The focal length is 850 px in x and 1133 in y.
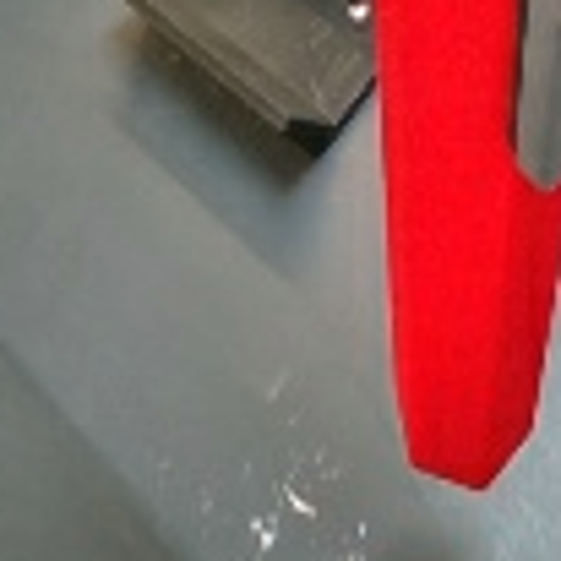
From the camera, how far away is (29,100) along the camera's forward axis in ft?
1.396

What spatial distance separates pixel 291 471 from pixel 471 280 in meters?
0.180

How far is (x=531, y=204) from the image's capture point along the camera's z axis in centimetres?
14.9

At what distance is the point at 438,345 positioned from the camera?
18.2cm

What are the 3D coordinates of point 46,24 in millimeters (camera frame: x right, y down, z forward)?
(-115, -97, 444)

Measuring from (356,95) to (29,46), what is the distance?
0.167 m

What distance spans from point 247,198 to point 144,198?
0.046 meters

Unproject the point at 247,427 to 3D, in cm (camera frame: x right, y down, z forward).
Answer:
(-1.2, 4.3, 34.2)

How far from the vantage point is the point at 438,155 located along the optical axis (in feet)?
0.471

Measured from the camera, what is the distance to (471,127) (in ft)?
0.447

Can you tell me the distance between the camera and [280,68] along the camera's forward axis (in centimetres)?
40.2

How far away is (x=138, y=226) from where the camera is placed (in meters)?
0.387

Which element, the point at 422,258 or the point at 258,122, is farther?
the point at 258,122

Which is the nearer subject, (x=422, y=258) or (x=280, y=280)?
(x=422, y=258)

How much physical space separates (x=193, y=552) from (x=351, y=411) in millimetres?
70

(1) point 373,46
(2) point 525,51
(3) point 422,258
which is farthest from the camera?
(1) point 373,46

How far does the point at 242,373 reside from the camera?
0.352 metres

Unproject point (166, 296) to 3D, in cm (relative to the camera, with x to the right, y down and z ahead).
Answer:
(-4.7, 0.5, 37.1)

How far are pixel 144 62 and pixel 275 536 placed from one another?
192mm

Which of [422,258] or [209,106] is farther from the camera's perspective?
[209,106]

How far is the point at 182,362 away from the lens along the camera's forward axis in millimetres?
358

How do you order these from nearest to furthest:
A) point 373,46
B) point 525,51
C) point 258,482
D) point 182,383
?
point 525,51 → point 258,482 → point 182,383 → point 373,46

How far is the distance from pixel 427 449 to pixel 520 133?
9.9 cm
